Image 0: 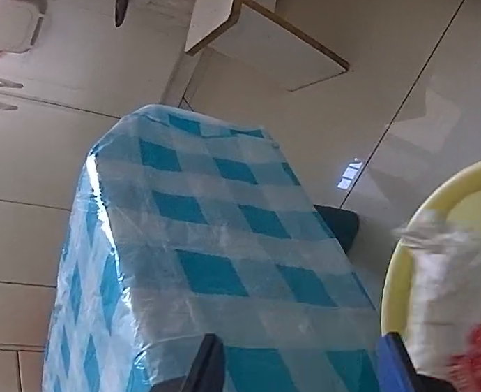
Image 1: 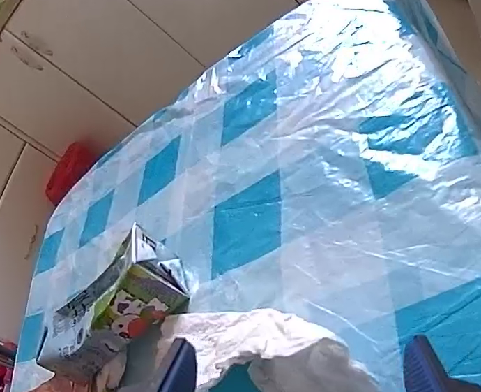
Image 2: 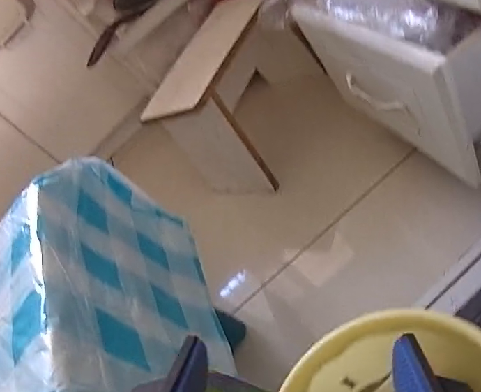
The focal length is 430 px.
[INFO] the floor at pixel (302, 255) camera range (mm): 727
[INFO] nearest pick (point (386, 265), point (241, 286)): point (386, 265)
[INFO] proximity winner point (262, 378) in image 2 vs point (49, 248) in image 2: point (49, 248) in image 2
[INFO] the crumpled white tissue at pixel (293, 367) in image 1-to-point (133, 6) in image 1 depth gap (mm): 1030
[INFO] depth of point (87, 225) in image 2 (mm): 491
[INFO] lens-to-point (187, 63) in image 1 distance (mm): 1330
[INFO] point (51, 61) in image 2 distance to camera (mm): 1122
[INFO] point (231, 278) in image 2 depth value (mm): 792
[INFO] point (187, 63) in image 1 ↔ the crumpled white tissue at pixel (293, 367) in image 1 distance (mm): 1294
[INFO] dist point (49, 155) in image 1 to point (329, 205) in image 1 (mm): 1646
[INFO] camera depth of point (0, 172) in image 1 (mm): 1421
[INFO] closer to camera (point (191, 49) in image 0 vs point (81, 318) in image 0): point (81, 318) in image 0
